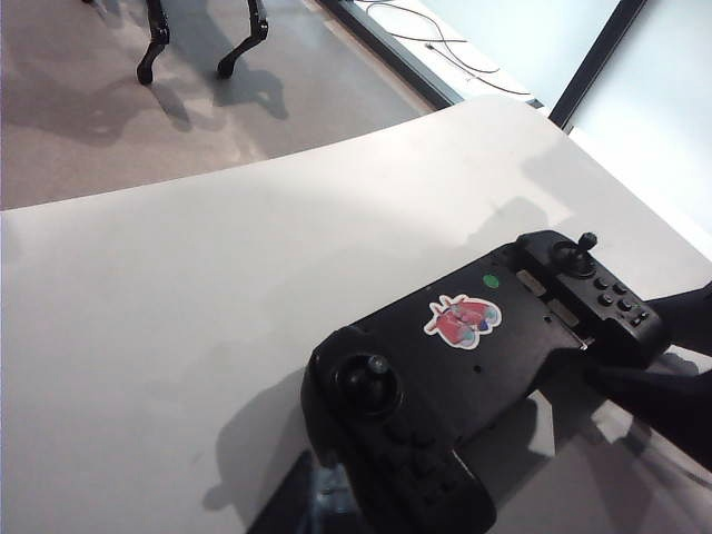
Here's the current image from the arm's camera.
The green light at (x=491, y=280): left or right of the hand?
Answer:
Looks like right.
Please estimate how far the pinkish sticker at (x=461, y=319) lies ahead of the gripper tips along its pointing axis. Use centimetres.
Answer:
Still 18.3 cm.
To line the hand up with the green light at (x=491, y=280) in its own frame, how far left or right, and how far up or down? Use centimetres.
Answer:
The alignment correction needed for the green light at (x=491, y=280) in the gripper frame is 8.8 cm right and 8.6 cm down.
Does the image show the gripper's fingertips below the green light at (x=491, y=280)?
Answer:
Yes.
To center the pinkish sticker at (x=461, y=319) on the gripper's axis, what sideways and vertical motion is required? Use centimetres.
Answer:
Move the gripper 6.4 cm right and 9.2 cm down.
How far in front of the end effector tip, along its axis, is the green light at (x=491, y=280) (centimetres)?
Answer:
21.8 cm in the pointing direction.
